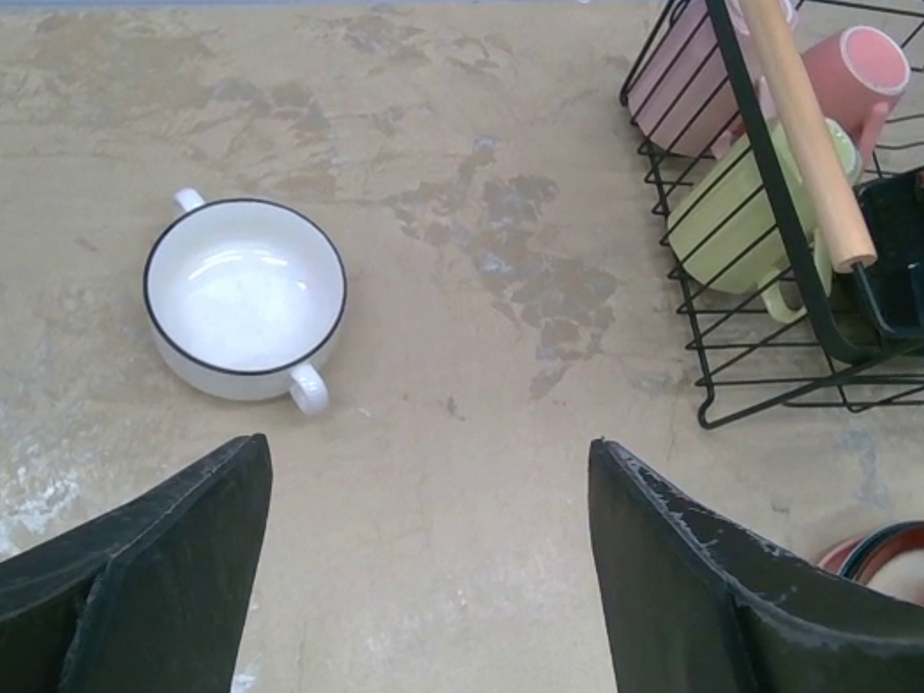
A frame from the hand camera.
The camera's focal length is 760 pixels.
[request] Which way would a fan aimed from the white mug at x=245, y=291 at the pale pink mug at x=685, y=67 push the air, left or right as seen by the camera?
[reply] right
[request] If a cursor moved straight across the picture from right to left, would it pass the white mug at x=245, y=291 before the pale pink mug at x=685, y=67?
[reply] no
[request] If this image were a map with north pointing up, which of the pale pink mug at x=685, y=67 or the white mug at x=245, y=291 would lie further north?
[reply] the pale pink mug
